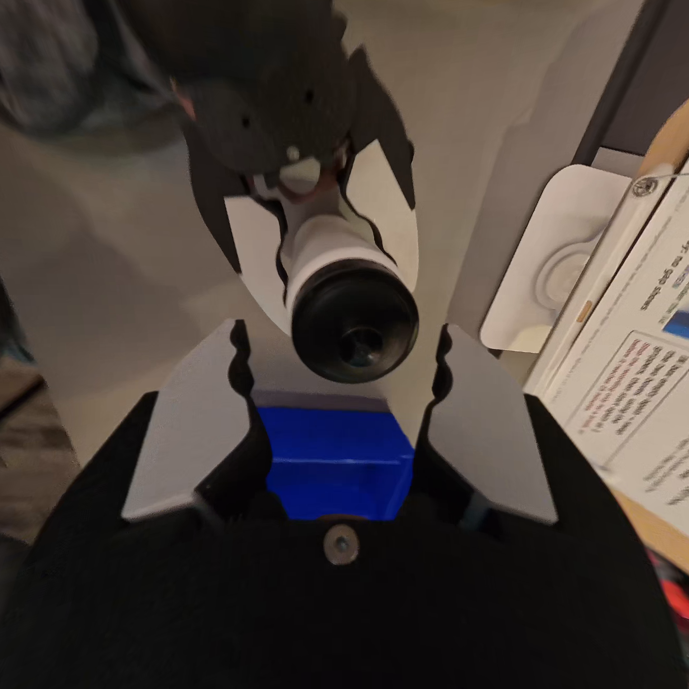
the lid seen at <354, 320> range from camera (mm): 135
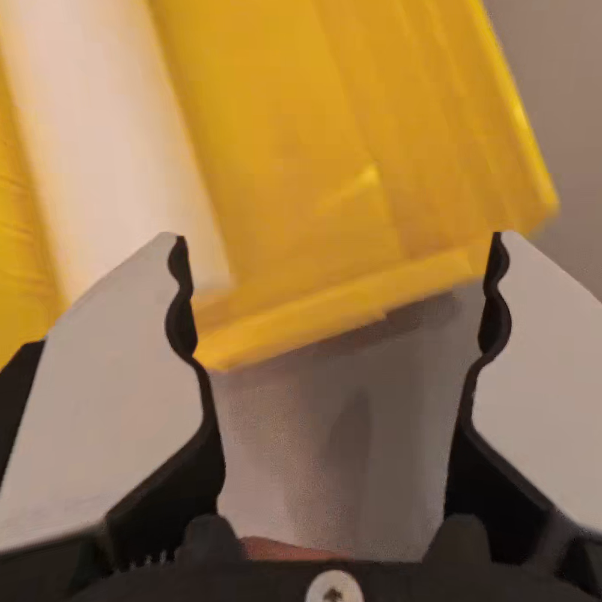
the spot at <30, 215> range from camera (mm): 229
